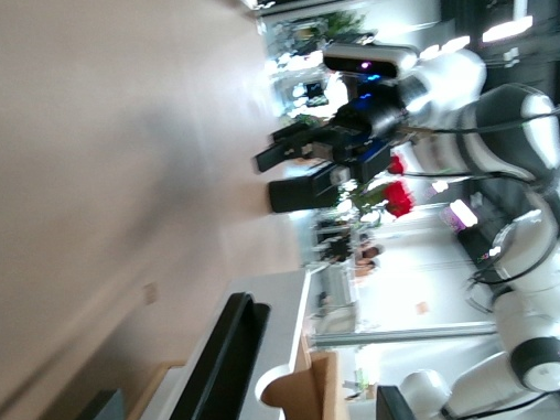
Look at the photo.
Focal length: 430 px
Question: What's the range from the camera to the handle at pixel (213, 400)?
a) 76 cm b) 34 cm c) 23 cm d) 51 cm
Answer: c

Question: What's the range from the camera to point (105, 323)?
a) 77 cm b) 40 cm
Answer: b

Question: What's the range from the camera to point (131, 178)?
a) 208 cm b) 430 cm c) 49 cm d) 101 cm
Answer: c

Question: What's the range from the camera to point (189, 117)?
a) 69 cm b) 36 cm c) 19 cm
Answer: a

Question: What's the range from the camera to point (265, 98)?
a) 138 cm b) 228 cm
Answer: a

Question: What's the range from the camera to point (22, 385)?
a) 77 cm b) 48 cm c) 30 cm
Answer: c

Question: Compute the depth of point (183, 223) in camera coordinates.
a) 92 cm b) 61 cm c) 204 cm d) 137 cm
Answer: b

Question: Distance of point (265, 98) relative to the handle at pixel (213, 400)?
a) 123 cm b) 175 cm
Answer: a

